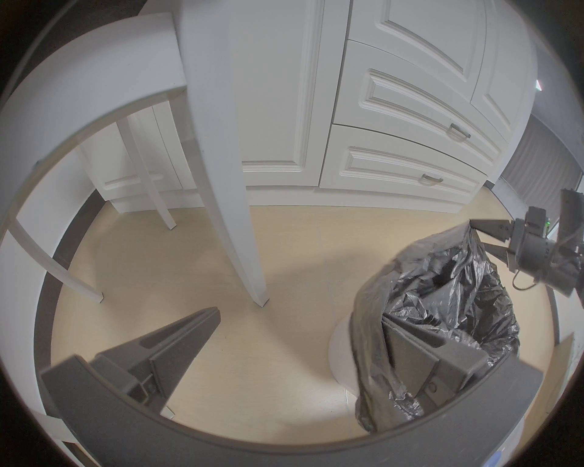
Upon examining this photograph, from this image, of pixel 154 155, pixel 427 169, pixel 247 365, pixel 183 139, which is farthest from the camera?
pixel 427 169

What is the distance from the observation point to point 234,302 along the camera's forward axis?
1.037 feet

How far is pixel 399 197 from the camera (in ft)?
1.62

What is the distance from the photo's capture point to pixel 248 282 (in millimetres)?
200

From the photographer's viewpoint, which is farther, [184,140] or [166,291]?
[166,291]

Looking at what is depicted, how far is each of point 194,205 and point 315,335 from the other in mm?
519

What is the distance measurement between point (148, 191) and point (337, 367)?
577 millimetres

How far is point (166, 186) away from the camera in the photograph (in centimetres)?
38.7

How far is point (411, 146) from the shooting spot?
1.090 ft

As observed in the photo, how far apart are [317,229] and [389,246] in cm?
23.1

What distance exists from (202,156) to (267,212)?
0.42m

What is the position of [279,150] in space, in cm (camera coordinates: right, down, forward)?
(-3.0, -20.0, 35.0)

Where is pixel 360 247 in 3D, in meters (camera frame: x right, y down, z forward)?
(0.194, 0.039, 0.426)

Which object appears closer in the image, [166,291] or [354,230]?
[166,291]

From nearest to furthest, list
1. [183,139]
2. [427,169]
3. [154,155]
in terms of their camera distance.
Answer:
[183,139] < [154,155] < [427,169]

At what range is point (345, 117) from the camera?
288mm

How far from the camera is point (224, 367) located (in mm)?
231

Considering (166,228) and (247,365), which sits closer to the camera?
(247,365)

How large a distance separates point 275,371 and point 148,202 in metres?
0.64

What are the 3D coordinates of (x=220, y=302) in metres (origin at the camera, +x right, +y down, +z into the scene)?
(-0.157, 0.151, 0.311)

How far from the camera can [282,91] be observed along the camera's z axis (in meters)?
0.24

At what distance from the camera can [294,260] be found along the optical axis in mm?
392

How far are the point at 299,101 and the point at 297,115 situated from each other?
1.23 inches
